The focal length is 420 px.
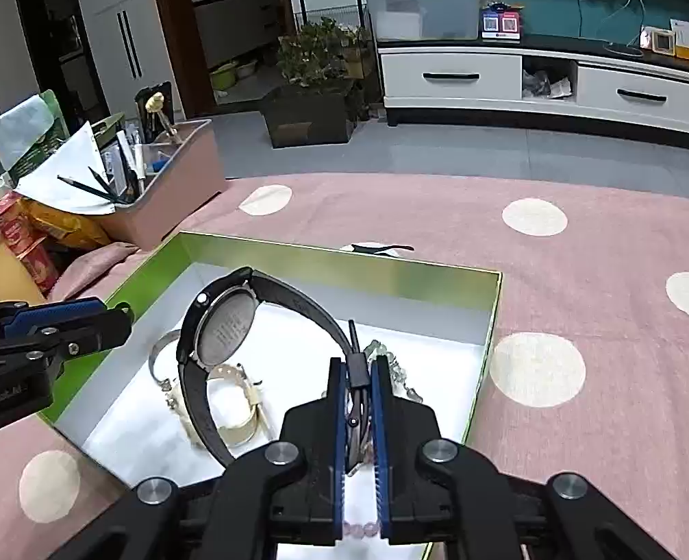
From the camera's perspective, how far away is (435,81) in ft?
5.253

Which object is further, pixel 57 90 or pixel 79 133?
pixel 57 90

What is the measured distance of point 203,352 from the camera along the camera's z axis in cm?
13.6

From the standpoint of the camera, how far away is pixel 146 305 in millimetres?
333

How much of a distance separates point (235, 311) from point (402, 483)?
89mm

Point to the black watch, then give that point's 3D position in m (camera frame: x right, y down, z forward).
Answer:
[222, 325], at (-0.041, 0.015, 0.139)

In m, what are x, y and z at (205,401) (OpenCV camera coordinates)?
(-0.049, 0.043, 0.139)

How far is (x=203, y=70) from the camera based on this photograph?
8.206ft

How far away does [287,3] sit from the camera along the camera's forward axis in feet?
5.958

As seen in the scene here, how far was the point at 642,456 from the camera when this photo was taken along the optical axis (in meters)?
0.205

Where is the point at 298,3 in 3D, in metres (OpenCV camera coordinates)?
(-0.248, -1.394, 1.797)

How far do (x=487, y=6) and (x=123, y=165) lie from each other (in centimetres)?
167.4

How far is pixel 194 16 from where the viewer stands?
2.271 m

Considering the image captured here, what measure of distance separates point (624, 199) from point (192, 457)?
20.01 inches

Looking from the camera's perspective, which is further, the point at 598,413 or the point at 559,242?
the point at 559,242

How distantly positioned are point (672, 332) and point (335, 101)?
5.258 feet

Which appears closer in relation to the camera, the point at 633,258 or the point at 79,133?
the point at 633,258

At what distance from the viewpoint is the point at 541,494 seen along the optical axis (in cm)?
6.5
